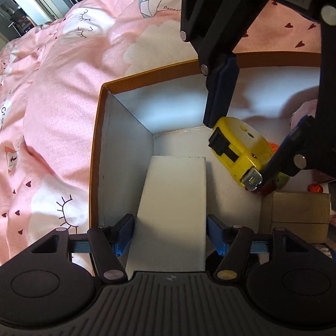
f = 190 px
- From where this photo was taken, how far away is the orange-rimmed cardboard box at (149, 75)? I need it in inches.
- ~5.5 inches.
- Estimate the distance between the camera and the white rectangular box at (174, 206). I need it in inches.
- ~5.9 inches.
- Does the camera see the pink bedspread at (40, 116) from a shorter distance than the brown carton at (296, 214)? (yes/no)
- No.
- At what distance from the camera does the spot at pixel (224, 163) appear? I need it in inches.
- ~4.8 inches.
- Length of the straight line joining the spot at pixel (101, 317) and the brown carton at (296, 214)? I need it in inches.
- ~6.1 inches.
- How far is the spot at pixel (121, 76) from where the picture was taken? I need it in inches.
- ~8.8 inches.
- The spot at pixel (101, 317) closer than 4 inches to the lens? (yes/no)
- Yes.
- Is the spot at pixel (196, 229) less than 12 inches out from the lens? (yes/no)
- Yes.
